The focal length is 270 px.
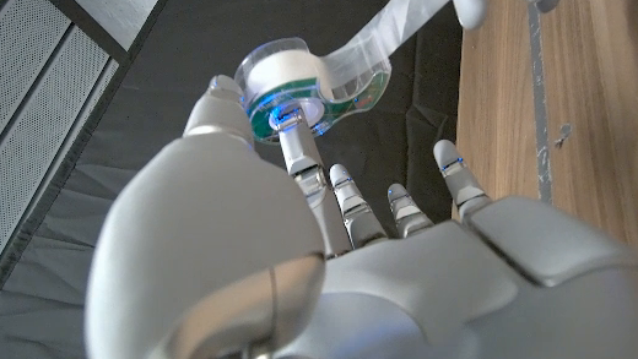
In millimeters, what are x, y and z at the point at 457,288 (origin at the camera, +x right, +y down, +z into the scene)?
(29, 21, 55)

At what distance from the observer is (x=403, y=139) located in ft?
1.992

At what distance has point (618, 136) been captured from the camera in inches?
7.06

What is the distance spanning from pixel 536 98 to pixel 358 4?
61.9 cm

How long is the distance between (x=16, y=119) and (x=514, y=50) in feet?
5.070

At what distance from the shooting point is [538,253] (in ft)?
0.178

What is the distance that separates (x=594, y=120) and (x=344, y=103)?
0.216 metres

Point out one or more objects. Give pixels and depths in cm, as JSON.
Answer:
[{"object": "tape roll", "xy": [288, 87], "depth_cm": 12.5}]

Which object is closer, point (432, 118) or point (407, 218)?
point (407, 218)

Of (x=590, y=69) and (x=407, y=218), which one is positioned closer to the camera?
(x=407, y=218)

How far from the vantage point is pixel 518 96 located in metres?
0.325

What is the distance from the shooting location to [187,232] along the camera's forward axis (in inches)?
1.82

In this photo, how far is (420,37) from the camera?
700 mm

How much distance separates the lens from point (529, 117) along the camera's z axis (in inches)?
11.53

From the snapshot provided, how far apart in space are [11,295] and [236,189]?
0.783 m

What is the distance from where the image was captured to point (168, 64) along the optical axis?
747 millimetres

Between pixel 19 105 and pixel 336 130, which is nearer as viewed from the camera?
pixel 336 130

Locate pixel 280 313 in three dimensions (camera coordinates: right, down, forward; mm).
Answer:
(-6, 20, 46)
